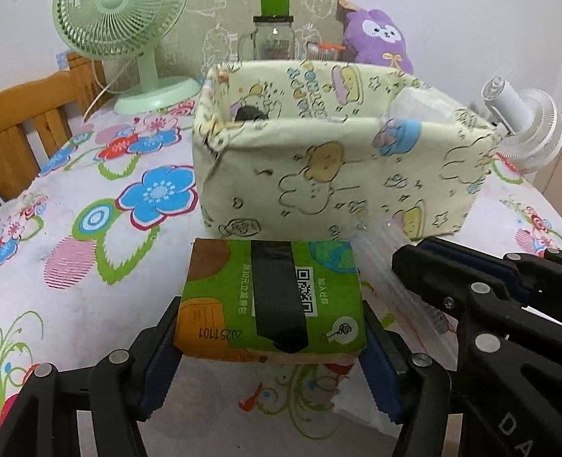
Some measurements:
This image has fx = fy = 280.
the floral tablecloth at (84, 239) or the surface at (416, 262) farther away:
The floral tablecloth at (84, 239).
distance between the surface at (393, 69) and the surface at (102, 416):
331 mm.
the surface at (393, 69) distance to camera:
242 mm.
